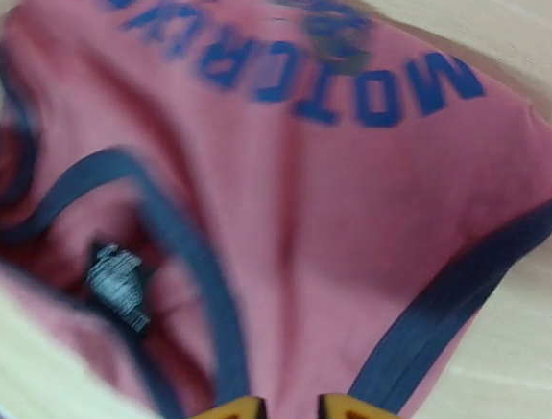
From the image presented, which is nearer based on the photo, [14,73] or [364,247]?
[364,247]

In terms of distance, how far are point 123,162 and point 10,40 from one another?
11.0 centimetres

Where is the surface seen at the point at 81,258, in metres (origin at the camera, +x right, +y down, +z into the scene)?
(-0.096, 0.024, 0.181)

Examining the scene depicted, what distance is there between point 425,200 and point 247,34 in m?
0.097

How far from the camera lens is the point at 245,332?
163 millimetres

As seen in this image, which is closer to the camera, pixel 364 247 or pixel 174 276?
pixel 364 247

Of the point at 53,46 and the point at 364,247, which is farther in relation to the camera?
the point at 53,46

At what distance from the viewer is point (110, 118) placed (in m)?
0.169

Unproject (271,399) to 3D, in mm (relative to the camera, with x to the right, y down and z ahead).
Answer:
(-2, 83, 163)

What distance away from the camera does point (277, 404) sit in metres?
0.164

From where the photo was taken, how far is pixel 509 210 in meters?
0.131

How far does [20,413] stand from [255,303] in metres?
0.245

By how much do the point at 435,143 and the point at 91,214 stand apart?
156mm

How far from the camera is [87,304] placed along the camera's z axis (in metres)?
0.179

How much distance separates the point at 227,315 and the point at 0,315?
19.7 cm

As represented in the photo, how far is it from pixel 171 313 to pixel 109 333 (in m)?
0.037

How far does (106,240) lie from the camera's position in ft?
0.579

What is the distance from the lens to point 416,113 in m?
0.144

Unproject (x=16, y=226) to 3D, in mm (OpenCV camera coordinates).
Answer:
(-144, 9, 188)

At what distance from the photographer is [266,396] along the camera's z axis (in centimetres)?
16.3

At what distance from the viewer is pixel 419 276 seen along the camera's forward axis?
0.145m
